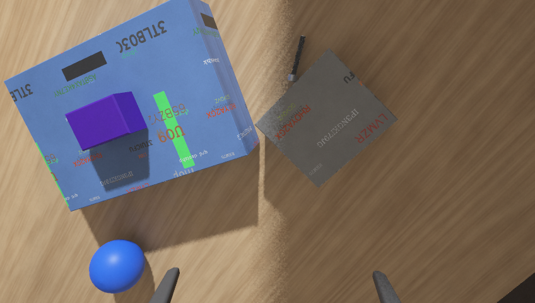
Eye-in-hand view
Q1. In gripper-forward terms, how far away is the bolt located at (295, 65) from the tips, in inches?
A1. It's 8.4 in.

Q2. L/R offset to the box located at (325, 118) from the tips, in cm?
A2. It's 3.8 cm right.

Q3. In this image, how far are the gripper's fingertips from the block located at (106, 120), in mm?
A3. About 205 mm.

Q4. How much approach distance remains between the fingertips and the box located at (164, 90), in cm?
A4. 18.0 cm ahead.

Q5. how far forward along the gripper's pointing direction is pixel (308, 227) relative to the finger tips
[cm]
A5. Close to 18.1 cm.

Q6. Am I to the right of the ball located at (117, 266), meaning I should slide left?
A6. yep

